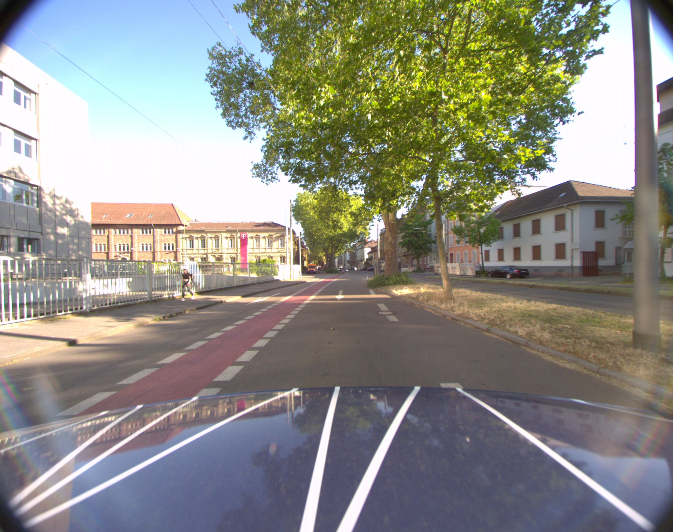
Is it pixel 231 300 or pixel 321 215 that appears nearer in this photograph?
pixel 231 300

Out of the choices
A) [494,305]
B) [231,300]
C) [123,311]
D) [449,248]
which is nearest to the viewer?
[494,305]

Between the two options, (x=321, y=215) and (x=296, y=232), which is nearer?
(x=321, y=215)

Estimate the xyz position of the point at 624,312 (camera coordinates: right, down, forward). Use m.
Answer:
(9.70, 1.50, 8.01)

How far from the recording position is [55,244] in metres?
24.9

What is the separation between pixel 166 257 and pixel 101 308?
5114cm

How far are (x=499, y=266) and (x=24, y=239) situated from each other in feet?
183

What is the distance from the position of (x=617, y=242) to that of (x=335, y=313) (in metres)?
34.4

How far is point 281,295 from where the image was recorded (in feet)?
49.5

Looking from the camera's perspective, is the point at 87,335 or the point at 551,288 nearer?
the point at 87,335

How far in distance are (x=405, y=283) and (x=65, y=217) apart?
36.5 m

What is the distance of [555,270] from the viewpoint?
1071 inches

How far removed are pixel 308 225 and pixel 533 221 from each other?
46.0 meters

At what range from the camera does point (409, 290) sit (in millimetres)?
12977

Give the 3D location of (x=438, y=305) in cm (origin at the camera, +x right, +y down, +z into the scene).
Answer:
(360, 130, 842)

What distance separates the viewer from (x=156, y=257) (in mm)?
51267

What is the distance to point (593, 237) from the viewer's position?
81.7ft

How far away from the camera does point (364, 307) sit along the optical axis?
9505 mm

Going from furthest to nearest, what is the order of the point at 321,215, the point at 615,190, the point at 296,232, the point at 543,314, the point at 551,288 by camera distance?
1. the point at 296,232
2. the point at 615,190
3. the point at 321,215
4. the point at 551,288
5. the point at 543,314

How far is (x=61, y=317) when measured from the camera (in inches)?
296

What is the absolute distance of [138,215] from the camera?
52.3 meters

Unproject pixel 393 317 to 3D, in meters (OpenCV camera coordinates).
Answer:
(1.79, 1.55, 7.60)

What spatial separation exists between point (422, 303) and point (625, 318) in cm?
573
